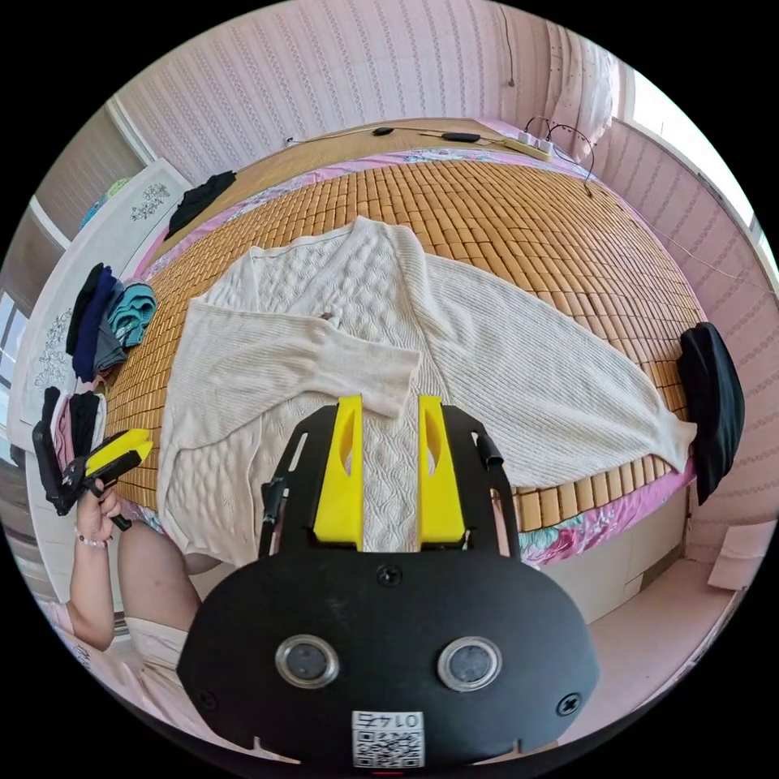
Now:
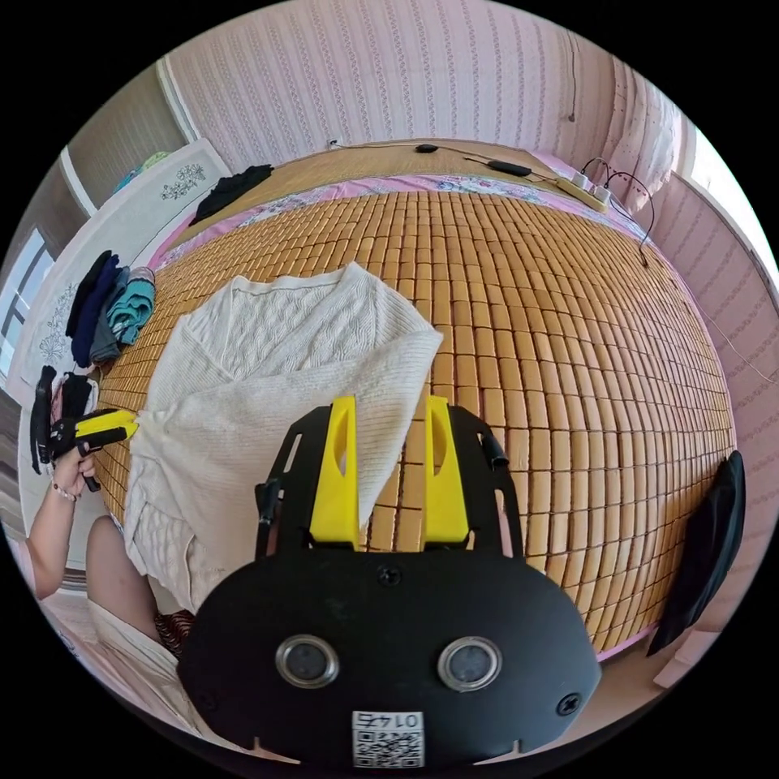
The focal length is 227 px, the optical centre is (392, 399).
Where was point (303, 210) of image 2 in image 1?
[290, 195]
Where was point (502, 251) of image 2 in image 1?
[470, 196]
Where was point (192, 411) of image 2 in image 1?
[237, 349]
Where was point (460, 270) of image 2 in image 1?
[442, 212]
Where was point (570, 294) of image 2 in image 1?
[528, 218]
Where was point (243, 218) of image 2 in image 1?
[228, 215]
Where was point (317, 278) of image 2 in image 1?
[330, 233]
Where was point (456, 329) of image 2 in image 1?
[451, 245]
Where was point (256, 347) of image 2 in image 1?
[292, 287]
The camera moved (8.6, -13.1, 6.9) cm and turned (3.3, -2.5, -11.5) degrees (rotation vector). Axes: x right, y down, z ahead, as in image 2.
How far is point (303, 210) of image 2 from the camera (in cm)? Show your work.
Match in image 1: (290, 195)
Lens distortion: too large to triangulate
Estimated depth ≈ 49.7 cm
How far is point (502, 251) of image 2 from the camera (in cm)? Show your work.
Match in image 1: (470, 196)
Lens distortion: too large to triangulate
Estimated depth ≈ 33.2 cm
